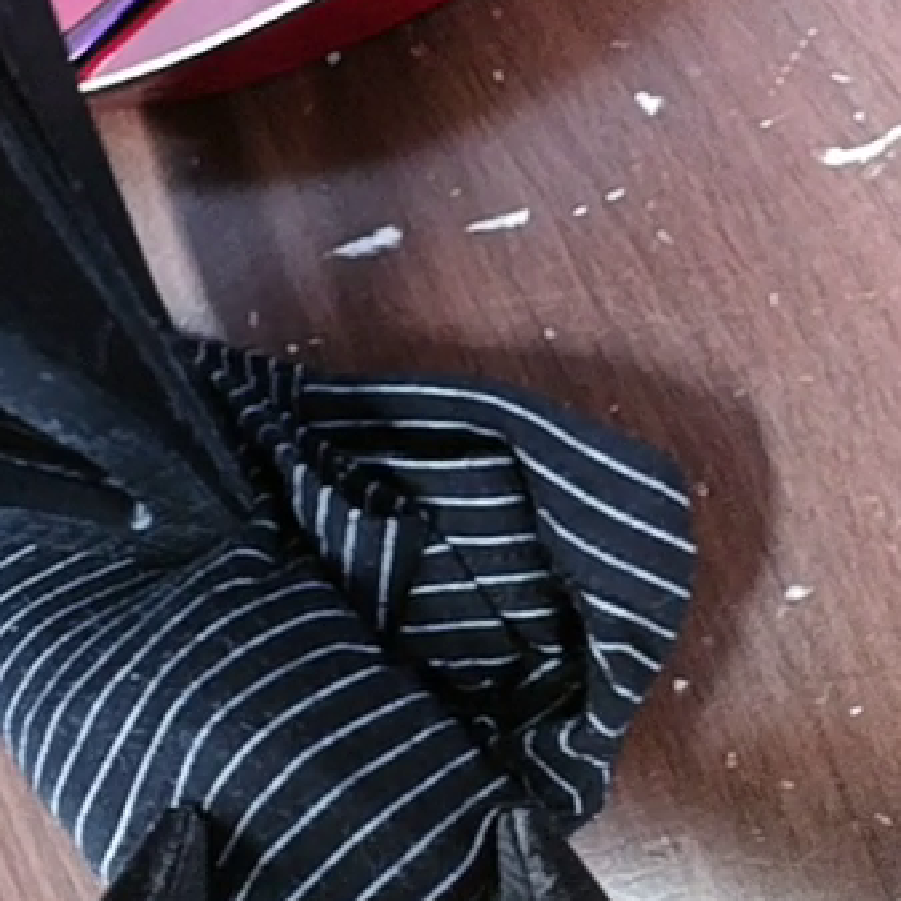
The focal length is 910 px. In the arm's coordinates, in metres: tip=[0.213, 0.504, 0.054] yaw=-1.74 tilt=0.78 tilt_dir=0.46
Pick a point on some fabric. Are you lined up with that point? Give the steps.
Fabric: at (427, 638)
Going straight down, the gripper lands at: (350, 852)
Error right in the image ≈ -0.001 m
Error up in the image ≈ 0.023 m
Image right, in the arm's axes = (cos(yaw), sin(yaw)) = (cos(-1.74), sin(-1.74)) = (-0.168, -0.986)
Image up, in the arm's axes = (-sin(yaw), cos(yaw)) = (0.986, -0.168)
Move = error right * image right + error up * image up = -0.001 * (-0.168, -0.986) + 0.023 * (0.986, -0.168) = (0.023, -0.003) m
New position = tip + move = (0.213, 0.504) + (0.023, -0.003) = (0.236, 0.501) m
Length of the move = sqrt(0.023^2 + (-0.003)^2) = 0.023 m
Lined up (within 0.02 m)? 0.023 >= 0.02, so no
